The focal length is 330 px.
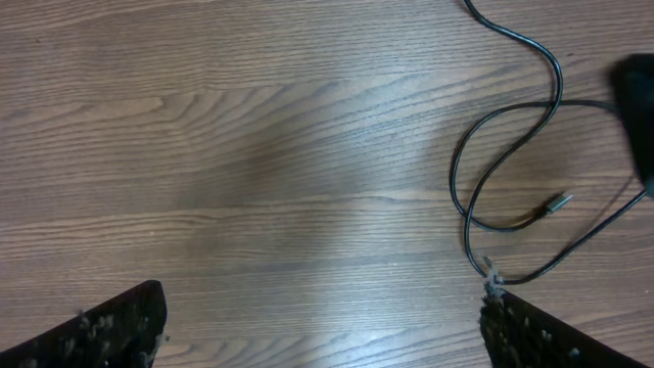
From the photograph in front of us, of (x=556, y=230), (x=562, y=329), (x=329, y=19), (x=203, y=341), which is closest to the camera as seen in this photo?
(x=562, y=329)

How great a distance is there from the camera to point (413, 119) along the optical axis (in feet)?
1.15

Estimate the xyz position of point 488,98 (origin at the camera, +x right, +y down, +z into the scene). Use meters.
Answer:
(0.168, -0.090, 0.346)

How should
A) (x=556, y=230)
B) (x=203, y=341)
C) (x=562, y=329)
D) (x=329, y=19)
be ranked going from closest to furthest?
(x=562, y=329), (x=329, y=19), (x=556, y=230), (x=203, y=341)

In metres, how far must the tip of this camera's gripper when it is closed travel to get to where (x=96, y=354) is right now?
0.05

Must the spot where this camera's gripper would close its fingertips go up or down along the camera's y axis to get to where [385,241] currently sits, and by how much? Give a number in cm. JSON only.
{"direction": "down", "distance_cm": 3.0}

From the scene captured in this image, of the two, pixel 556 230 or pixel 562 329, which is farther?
pixel 556 230

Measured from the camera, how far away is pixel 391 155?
0.36 m

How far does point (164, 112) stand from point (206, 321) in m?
0.24

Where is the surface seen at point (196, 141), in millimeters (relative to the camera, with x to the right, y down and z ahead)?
(-141, -46, 356)

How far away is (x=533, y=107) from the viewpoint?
0.35 meters

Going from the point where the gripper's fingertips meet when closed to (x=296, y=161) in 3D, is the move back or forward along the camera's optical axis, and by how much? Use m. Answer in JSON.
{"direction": "forward", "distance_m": 0.263}

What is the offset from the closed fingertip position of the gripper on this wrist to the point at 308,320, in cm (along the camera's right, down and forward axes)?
(-2.2, 12.4, 28.9)

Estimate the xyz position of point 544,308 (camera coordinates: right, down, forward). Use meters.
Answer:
(0.249, 0.143, 0.379)

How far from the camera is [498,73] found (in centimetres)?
34.2

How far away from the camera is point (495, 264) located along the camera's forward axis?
1.219 feet

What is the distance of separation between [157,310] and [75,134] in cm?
35.9

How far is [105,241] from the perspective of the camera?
0.37 m

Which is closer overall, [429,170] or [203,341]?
[429,170]

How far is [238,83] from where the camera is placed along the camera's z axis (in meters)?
0.35

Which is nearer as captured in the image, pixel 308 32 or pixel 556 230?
pixel 308 32

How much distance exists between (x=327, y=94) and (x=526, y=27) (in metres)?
0.21

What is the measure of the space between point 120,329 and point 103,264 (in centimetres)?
37.2

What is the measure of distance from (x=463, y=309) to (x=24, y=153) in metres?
0.52

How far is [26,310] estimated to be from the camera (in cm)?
38.6

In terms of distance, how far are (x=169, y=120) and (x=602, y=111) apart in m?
0.46

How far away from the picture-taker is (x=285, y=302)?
0.38m
